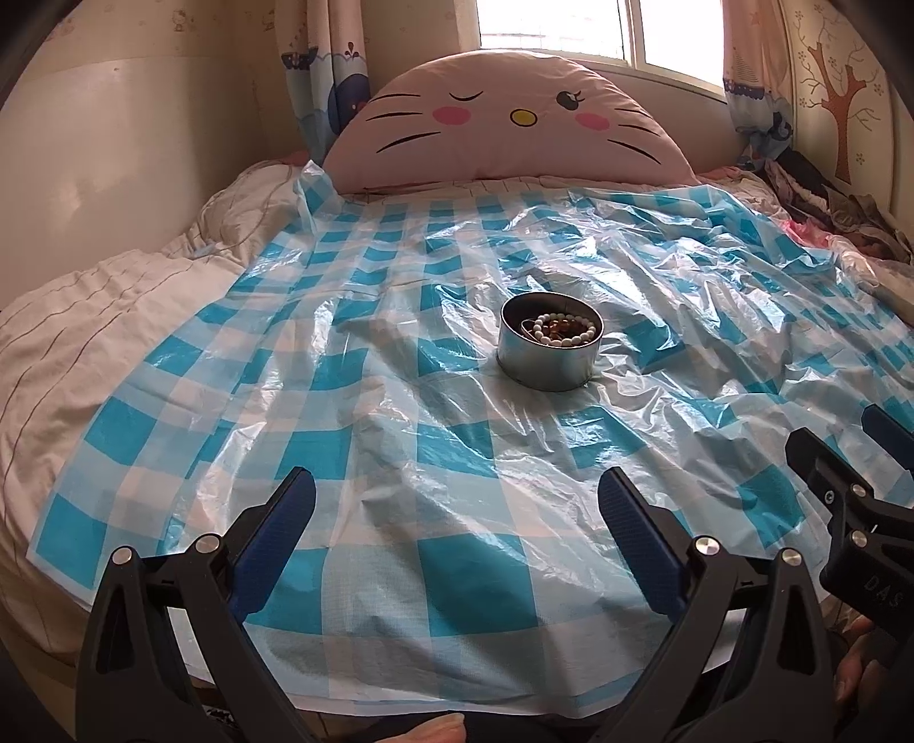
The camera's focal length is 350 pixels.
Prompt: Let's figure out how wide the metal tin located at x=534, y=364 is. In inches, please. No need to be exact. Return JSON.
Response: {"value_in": 4}

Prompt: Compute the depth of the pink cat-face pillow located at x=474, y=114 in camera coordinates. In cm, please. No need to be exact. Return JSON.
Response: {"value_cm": 77}

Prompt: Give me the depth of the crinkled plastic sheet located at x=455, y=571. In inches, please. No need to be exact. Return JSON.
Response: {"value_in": 6}

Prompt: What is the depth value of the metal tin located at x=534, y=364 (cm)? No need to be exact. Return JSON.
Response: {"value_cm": 30}

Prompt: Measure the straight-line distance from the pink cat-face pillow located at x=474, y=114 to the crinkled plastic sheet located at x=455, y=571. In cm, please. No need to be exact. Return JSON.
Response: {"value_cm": 101}

